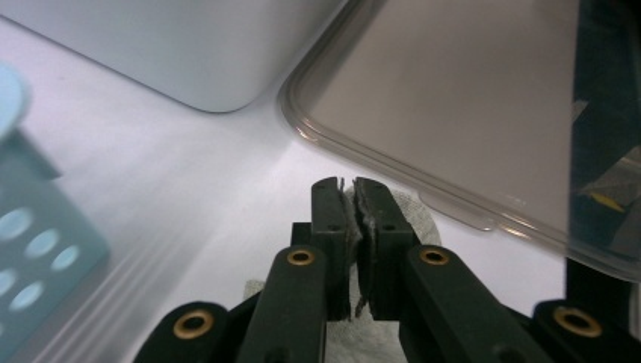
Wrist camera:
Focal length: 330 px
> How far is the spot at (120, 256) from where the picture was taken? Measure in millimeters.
Around 141mm.
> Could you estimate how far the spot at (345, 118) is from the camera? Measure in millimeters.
Depth: 198mm.
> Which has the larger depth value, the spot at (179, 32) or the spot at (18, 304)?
Farther: the spot at (179, 32)
